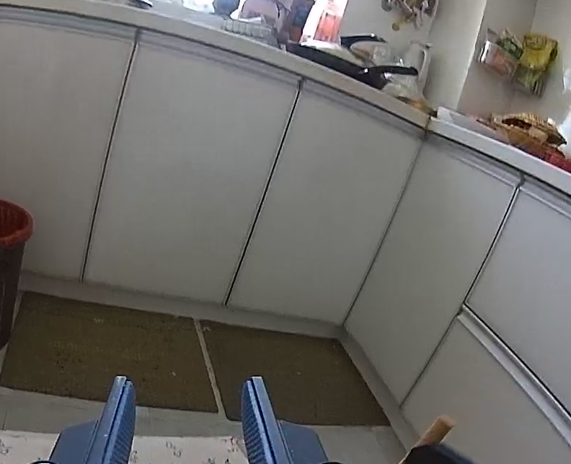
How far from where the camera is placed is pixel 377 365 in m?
1.21

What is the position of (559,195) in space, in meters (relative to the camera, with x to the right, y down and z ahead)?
(0.573, -0.090, 0.793)

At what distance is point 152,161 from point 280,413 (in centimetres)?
68.5

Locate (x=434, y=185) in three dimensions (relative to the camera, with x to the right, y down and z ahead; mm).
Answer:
(406, -129, 1157)

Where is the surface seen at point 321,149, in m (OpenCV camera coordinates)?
(0.098, -0.214, 1.140)

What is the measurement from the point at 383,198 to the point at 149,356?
77.1 cm

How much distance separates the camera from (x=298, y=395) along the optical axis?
3.671ft

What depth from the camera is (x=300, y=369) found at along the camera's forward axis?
1233 mm

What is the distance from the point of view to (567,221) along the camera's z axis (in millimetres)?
767

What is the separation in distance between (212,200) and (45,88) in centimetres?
48.9

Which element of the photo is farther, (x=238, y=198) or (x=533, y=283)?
(x=238, y=198)

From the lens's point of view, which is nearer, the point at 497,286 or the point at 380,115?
the point at 497,286

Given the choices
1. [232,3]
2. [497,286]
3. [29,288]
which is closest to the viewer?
[497,286]

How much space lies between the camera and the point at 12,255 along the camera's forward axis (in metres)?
0.75

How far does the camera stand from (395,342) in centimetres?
116.9

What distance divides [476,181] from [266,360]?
0.74 m

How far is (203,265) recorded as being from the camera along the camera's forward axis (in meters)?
1.17

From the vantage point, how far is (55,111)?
0.88 metres

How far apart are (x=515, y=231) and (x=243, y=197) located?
66.5cm

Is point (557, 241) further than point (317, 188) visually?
No

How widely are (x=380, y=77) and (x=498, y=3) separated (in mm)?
742

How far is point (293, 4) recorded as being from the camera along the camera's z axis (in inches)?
58.17

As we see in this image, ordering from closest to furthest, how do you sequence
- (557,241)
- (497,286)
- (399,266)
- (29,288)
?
(557,241) → (497,286) → (29,288) → (399,266)
